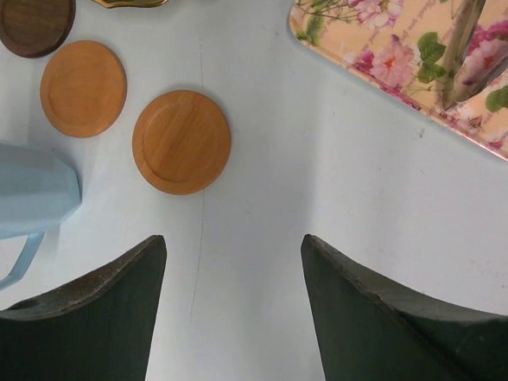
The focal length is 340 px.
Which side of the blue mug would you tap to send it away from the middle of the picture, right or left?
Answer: right
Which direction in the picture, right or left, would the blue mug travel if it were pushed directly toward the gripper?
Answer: right
